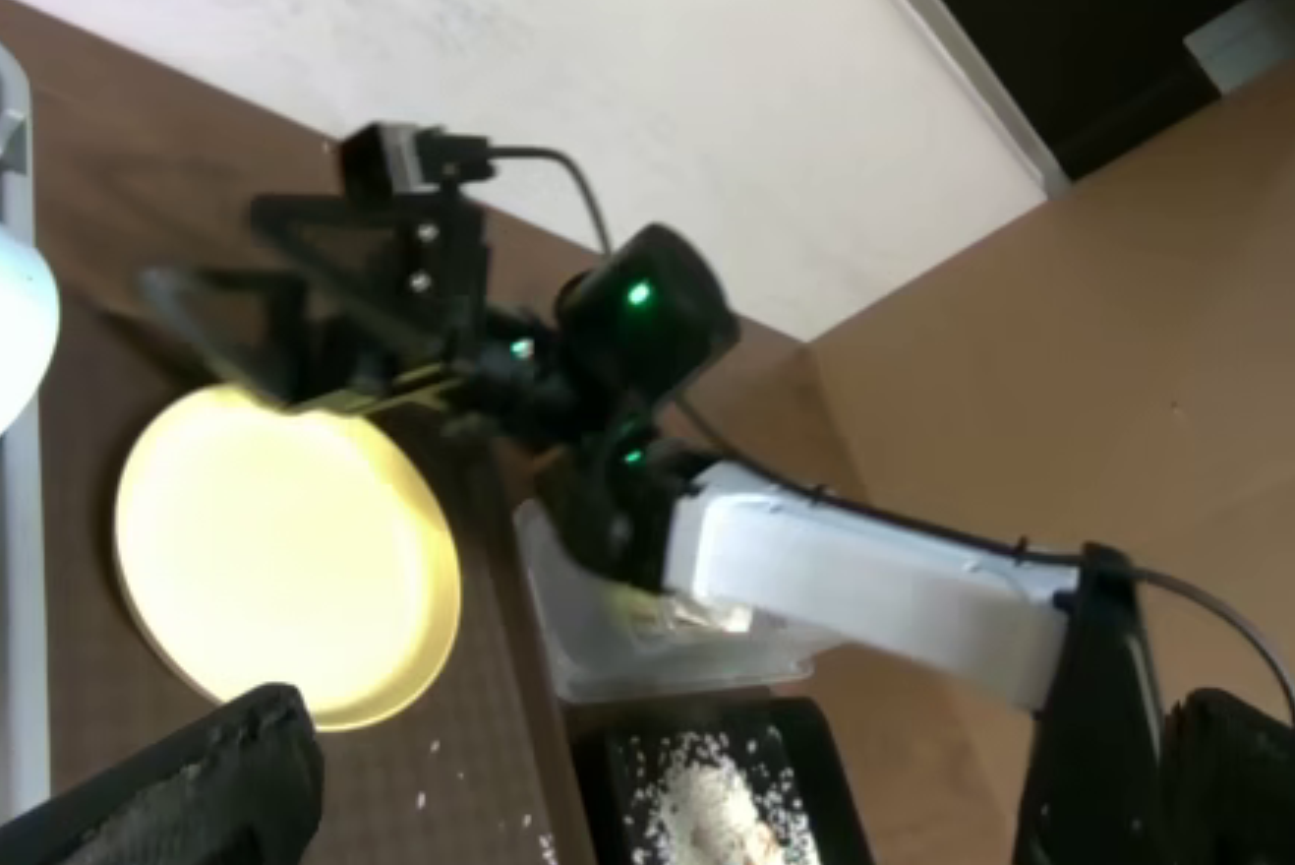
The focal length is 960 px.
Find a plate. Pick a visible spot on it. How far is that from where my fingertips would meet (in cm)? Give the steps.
Where the fingertips would meet: at (720, 743), depth ≈ 9.5 cm
Plate: at (281, 524), depth ≈ 48.9 cm
Forward = object depth - fingertip depth = 48.9 - 9.5 = 39.4 cm
Right of the fingertips ≈ -22.9 cm
Down from the fingertips ≈ 2.8 cm
Total distance = √(forward² + right² + down²) = √(39.4² + (-22.9)² + 2.8²) = 45.7 cm
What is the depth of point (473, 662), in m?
0.55
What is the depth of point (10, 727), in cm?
27.6
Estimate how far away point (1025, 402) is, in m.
1.11
